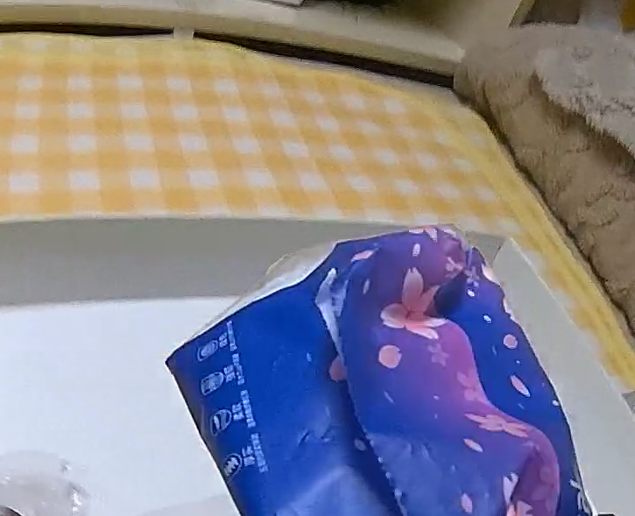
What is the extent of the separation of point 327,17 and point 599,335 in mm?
440

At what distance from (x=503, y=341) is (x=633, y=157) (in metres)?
0.432

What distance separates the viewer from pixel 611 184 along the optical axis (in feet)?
1.626

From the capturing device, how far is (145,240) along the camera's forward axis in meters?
0.315

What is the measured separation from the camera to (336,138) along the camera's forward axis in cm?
51.7

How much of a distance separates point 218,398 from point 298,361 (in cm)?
1.6

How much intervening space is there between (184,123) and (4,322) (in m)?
0.218

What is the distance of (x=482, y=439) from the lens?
0.328 feet

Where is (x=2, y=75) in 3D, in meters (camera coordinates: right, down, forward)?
(-0.245, -0.145, 0.447)

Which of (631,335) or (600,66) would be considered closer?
(631,335)

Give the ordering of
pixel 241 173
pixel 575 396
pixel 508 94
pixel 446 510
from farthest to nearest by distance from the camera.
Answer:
pixel 508 94
pixel 241 173
pixel 575 396
pixel 446 510

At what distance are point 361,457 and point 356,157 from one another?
0.423 m

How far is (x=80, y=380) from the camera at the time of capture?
0.284 meters

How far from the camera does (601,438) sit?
312 millimetres

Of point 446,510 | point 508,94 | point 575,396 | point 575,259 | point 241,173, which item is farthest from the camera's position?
point 508,94

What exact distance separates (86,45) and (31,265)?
0.285 metres

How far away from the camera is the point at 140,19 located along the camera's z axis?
0.559 meters

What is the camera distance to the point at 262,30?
61.0cm

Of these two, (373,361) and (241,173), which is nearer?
(373,361)

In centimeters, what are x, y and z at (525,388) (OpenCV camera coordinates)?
(3.8, 2.4, 11.6)

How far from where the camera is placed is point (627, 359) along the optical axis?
17.12 inches

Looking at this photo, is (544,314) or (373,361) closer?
(373,361)

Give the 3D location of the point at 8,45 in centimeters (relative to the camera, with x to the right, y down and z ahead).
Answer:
(-26.0, -18.0, 47.8)
